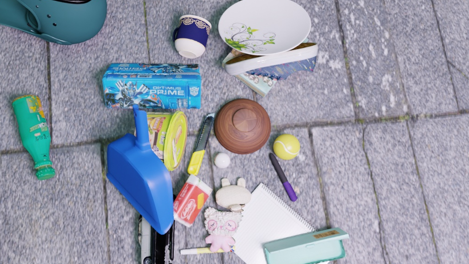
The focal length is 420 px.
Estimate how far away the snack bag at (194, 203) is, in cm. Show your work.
Endpoints: (202, 181), (177, 221)
Physical span ≈ 11.4 cm
Span in the image = √((202 - 177)² + (221 - 181)²) = 47 px
Distance from the camera = focal length · physical span / span in the image = 420 · 11.4 / 47 = 101.9 cm
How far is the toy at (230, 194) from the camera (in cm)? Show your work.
Endpoints: (215, 194), (251, 194)
Physical span ≈ 8.8 cm
Span in the image = 251 - 215 = 36 px
Distance from the camera = focal length · physical span / span in the image = 420 · 8.8 / 36 = 102.7 cm
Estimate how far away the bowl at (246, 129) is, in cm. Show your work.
Endpoints: (213, 126), (271, 126)
Physical span ≈ 14.4 cm
Span in the image = 271 - 213 = 58 px
Distance from the camera = focal length · physical span / span in the image = 420 · 14.4 / 58 = 104.3 cm
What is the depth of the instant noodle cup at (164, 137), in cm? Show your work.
Endpoints: (168, 113), (168, 170)
Physical span ≈ 14.0 cm
Span in the image = 170 - 113 = 57 px
Distance from the camera = focal length · physical span / span in the image = 420 · 14.0 / 57 = 103.2 cm
